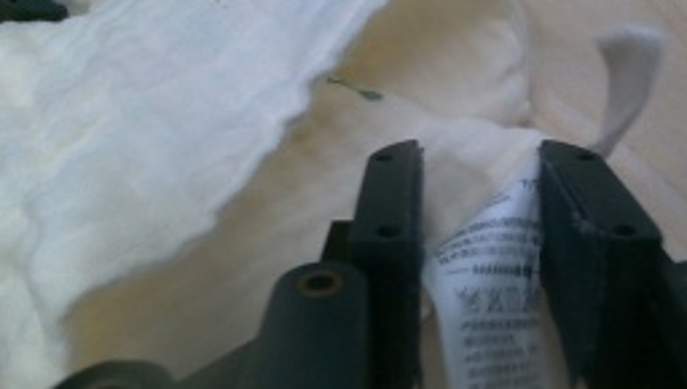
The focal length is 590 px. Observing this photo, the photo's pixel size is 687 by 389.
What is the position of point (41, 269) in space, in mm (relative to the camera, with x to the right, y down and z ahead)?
(-44, 11, 94)

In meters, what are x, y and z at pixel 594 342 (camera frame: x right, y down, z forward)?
(0.032, 0.019, 0.072)

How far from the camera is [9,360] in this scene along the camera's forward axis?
0.096 meters

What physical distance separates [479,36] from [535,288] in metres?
0.054

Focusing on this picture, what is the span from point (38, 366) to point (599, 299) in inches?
3.15

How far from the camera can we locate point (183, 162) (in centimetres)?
10.3

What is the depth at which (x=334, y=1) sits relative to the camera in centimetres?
11.8

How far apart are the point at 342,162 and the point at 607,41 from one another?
0.068 metres

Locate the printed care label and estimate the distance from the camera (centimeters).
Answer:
(492,317), 8.7 centimeters

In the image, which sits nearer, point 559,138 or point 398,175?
point 398,175

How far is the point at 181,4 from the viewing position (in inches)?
5.31

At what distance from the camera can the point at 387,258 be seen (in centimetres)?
7.4

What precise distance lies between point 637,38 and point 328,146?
0.076 meters

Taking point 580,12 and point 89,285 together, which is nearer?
point 89,285

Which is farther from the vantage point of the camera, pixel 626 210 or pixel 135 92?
pixel 135 92

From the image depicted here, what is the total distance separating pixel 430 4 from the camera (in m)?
0.115

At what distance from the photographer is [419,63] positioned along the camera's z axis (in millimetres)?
117

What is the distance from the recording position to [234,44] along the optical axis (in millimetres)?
121
